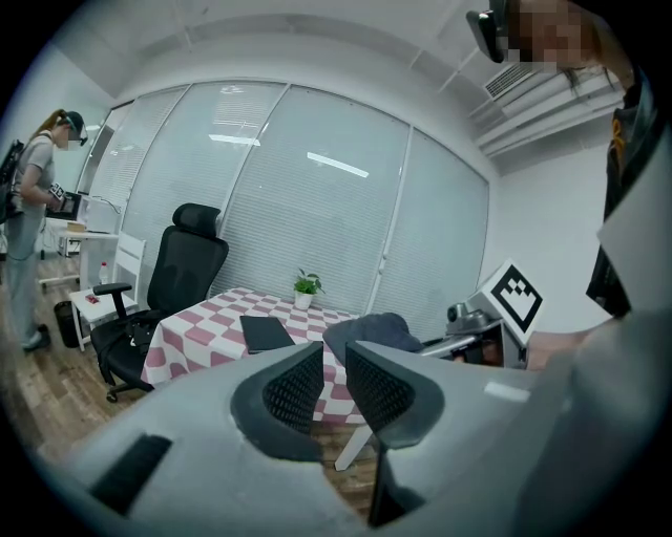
Please compare the small potted plant at (306, 286) and the notebook at (265, 333) and say which is nearer to the camera. Answer: Closer: the notebook
Camera-to-spot at pixel (433, 329) range? A rough figure will do. Answer: The depth is 1.18 m.
Distance between the small potted plant at (306, 286) and the notebook at (265, 333) please
A rough figure will do. Answer: 0.41 m
I'd like the distance from the camera to the spot at pixel (253, 257). A rough figure will do. Answer: About 0.94 m.
